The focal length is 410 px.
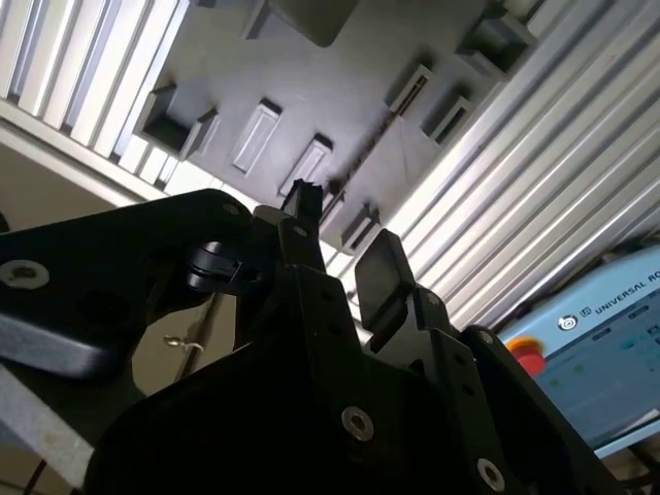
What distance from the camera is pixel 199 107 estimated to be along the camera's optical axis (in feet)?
0.992

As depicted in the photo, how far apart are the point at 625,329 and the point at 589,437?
15.3 cm

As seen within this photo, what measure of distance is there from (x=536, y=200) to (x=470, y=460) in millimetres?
327

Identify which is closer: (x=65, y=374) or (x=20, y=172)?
(x=65, y=374)

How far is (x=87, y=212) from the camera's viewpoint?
0.356 m

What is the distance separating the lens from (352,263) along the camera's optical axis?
377mm

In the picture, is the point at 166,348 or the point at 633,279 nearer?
the point at 633,279

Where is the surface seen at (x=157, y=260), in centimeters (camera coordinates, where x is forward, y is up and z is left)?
(8.4, -0.3, 3.5)

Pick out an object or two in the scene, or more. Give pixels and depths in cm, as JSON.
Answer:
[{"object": "ram", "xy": [376, 134], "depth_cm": 31.0}, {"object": "tray", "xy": [205, 72], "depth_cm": 29.0}, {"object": "teach pendant", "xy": [598, 331], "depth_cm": 37.3}]

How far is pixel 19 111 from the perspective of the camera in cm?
31.1

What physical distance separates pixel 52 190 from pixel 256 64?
21.0 centimetres

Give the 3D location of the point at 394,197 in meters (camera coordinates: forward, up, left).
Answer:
(0.334, 0.040, -0.054)

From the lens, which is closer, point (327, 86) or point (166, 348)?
point (327, 86)

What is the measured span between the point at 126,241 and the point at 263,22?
9.51 inches

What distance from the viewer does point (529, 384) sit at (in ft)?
0.320

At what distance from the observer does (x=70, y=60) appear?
11.59 inches

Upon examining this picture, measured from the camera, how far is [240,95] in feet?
0.976

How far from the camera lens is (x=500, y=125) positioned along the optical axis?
0.314 meters
